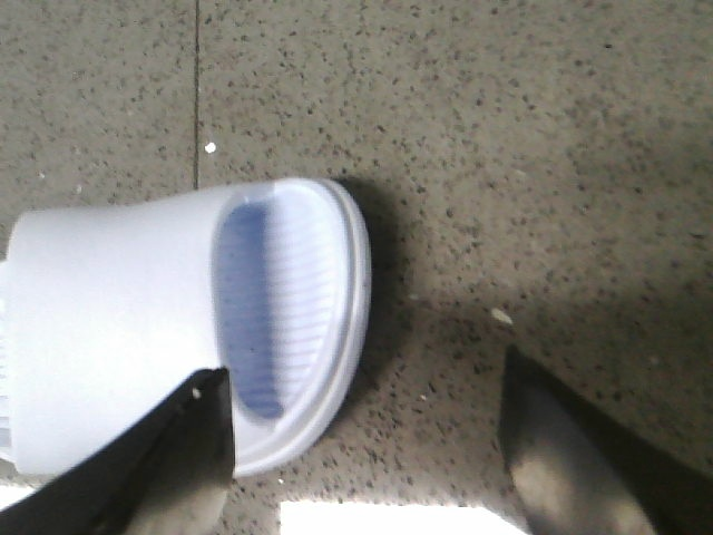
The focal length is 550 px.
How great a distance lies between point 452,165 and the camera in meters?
0.206

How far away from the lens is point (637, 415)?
166mm

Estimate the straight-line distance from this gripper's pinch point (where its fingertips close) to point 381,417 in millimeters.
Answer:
83

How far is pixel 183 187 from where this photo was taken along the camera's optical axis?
0.252 metres

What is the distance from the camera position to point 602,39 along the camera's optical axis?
19.6 cm

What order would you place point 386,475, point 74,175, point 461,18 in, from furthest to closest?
point 74,175 → point 461,18 → point 386,475

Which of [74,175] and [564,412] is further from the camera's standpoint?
[74,175]

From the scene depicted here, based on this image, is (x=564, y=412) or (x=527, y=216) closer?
(x=564, y=412)

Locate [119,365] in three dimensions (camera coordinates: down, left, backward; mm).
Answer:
(36, 77, -181)

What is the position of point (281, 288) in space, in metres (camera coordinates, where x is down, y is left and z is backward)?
(0.012, 0.025, -0.193)

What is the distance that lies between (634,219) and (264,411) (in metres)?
0.136

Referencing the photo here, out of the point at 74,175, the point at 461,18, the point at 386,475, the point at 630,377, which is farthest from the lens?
the point at 74,175

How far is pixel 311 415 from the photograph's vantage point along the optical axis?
0.181 m

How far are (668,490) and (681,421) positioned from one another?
0.368ft

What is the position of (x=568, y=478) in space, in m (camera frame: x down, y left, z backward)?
(0.034, -0.033, -0.084)

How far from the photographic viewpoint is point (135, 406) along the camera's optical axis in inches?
7.18

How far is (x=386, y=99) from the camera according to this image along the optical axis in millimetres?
223

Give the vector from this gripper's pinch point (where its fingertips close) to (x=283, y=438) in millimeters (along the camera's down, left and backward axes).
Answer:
(29, 26, -66)

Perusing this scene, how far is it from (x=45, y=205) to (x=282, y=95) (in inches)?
5.50

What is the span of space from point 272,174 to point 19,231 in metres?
0.096

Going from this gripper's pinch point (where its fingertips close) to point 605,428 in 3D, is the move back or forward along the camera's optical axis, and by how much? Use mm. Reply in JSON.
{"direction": "back", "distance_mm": 33}

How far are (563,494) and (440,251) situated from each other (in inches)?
4.74

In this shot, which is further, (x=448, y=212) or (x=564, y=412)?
(x=448, y=212)

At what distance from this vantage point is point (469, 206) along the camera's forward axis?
20.0 centimetres

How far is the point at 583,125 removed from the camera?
0.192 m

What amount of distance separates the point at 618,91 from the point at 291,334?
0.140 m

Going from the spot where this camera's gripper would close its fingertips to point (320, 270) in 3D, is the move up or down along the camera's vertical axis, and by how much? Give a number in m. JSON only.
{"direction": "up", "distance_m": 0.027}
